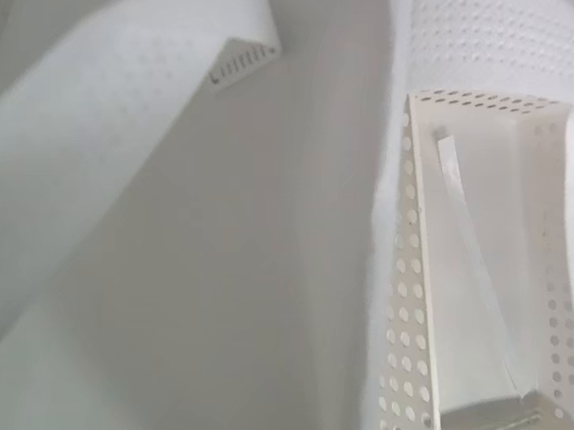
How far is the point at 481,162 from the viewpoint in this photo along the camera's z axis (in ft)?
1.514

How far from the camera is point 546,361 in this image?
1.508 ft

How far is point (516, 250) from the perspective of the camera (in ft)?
1.558

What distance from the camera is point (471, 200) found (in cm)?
45.3

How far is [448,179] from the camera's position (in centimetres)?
43.9
